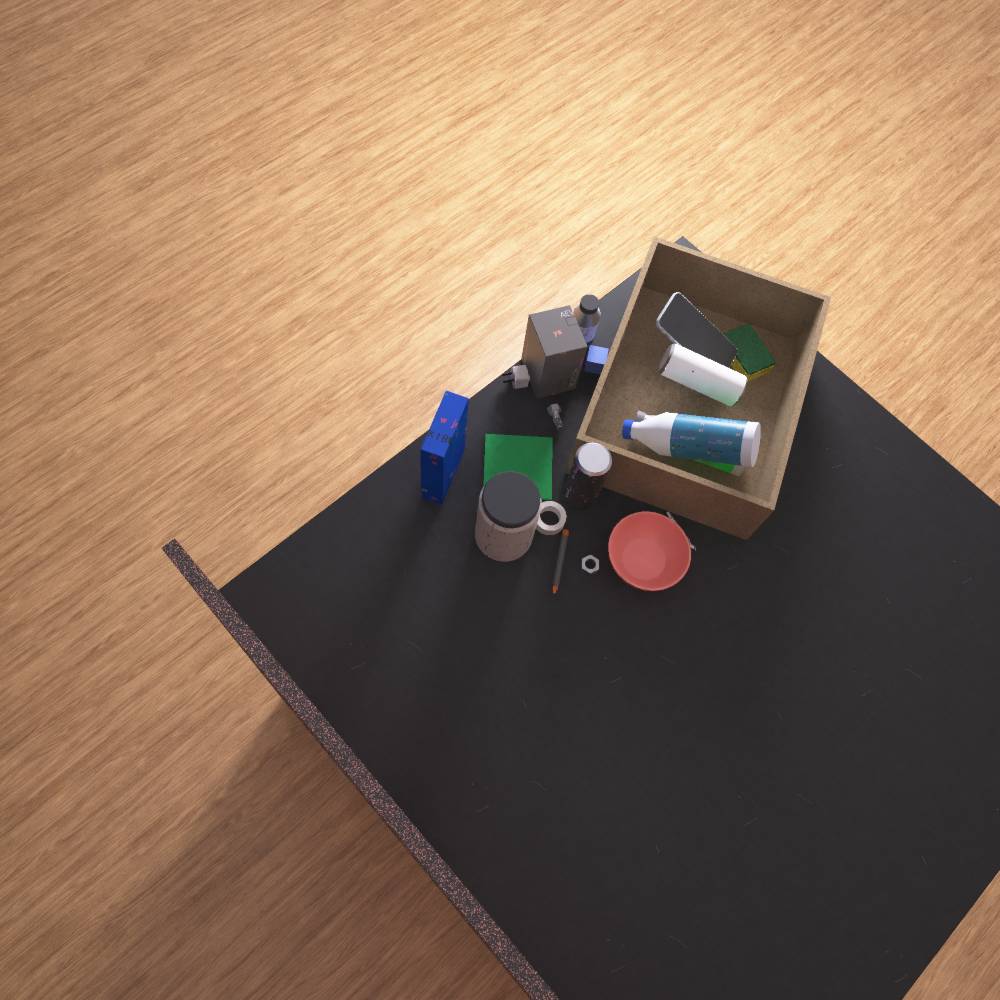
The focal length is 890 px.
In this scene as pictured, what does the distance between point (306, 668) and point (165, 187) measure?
183.3cm

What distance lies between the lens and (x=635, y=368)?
148.6 centimetres

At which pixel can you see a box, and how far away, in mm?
(553, 351), 1342 mm

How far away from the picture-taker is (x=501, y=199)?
8.537 feet

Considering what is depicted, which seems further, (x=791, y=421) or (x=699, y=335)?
(x=699, y=335)

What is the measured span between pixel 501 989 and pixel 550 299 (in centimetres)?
169.2

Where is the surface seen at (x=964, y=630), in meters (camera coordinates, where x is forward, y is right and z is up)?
(1.347, 0.702, -0.197)

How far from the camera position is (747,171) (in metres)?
2.713

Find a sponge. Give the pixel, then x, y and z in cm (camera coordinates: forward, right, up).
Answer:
(750,353), at (147.6, 41.5, 24.3)

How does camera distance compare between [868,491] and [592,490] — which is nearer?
[592,490]

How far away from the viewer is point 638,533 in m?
1.361

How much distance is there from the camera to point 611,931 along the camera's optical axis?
114.9cm

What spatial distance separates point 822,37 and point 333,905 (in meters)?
2.993

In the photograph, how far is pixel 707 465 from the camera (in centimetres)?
142.4

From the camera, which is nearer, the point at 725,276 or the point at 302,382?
the point at 725,276

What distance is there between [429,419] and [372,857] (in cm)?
105.3

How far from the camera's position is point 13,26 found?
8.970 ft

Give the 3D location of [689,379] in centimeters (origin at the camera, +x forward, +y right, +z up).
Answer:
(140.0, 29.8, 18.9)

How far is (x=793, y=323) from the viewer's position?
4.915ft
